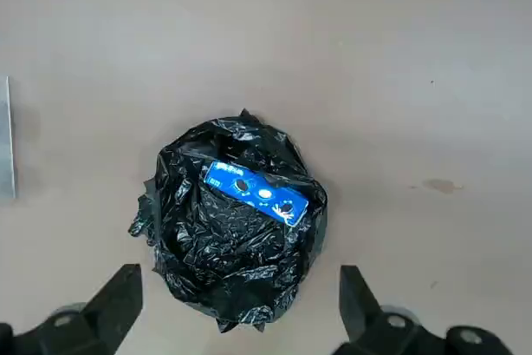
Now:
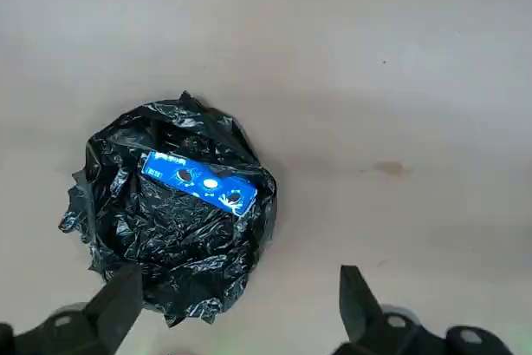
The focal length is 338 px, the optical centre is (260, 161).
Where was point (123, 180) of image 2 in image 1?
[186, 189]
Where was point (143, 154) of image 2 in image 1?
[204, 167]
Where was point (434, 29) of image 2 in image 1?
[483, 49]
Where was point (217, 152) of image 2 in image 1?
[272, 164]
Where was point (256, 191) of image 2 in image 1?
[307, 202]
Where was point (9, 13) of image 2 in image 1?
[103, 47]
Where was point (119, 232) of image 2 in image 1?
[179, 238]
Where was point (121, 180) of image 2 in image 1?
[185, 189]
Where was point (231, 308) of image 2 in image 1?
[280, 321]
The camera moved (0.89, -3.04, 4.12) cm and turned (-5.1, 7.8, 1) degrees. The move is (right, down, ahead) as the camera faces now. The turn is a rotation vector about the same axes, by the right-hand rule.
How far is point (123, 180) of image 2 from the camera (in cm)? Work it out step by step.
In image 1: (186, 189)
Lens distortion: small
With the camera's turn undone = (186, 189) rotated by (5.1, -7.8, -1) degrees = (137, 161)
Disparity in y = 161 - 180 = -19 px
Pixels from centre = 161 - 161 = 0 px
Depth = (focal length * move down - pixels from centre * move ahead) / disparity = (338 * (-3.04) - 0 * 4.12) / (-19) = (-1027.52 - 0) / (-19) = -1027.52 / (-19) = 54.1 cm
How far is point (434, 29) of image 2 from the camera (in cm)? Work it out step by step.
In image 1: (483, 49)
Lens distortion: small
With the camera's turn undone = (483, 49) rotated by (5.1, -7.8, -1) degrees = (426, 21)
Disparity in x = 426 - 434 = -8 px, too small to triangulate
Depth ≈ 55.8 cm
